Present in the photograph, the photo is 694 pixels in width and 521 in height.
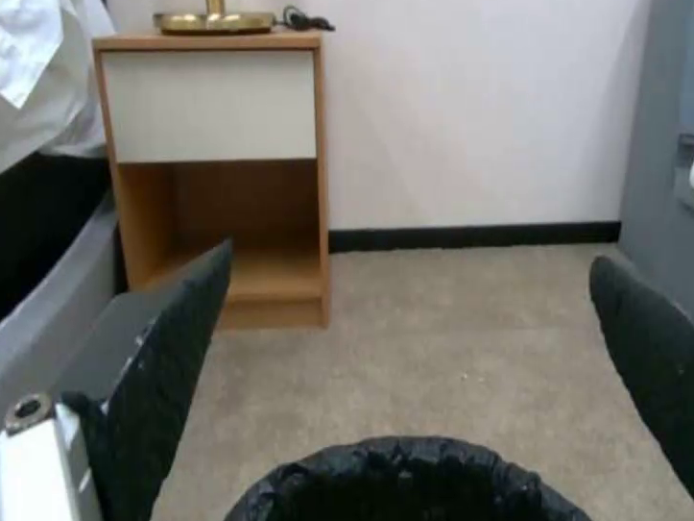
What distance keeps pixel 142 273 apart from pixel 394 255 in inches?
24.37

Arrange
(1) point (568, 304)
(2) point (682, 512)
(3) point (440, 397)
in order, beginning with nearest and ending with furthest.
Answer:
1. (2) point (682, 512)
2. (3) point (440, 397)
3. (1) point (568, 304)

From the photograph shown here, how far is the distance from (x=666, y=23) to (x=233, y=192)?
1.096m

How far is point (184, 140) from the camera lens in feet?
2.836

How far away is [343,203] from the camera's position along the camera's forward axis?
4.113ft

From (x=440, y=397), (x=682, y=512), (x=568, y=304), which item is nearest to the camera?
(x=682, y=512)

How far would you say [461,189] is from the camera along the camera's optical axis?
1251 mm

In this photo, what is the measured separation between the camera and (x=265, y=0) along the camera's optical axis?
112.5 centimetres

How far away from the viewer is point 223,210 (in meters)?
1.206

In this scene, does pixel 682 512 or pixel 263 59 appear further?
pixel 263 59

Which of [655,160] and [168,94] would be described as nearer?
[168,94]

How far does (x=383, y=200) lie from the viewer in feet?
4.110

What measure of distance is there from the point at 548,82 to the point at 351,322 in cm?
69.9

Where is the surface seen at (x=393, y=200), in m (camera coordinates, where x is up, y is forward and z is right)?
(0.121, 1.253, 0.126)

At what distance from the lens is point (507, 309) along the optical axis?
103.7cm

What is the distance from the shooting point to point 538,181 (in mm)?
1247

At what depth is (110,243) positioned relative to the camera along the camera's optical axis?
88.3 cm

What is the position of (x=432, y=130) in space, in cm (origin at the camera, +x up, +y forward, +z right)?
(25.4, 120.9, 22.4)

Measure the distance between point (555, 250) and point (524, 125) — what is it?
27.7 cm

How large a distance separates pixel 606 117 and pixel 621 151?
0.089m

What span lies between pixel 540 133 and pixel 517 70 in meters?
0.142

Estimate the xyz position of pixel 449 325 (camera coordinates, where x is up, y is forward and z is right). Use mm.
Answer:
(-104, 987, 221)

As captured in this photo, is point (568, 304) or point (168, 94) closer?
point (168, 94)
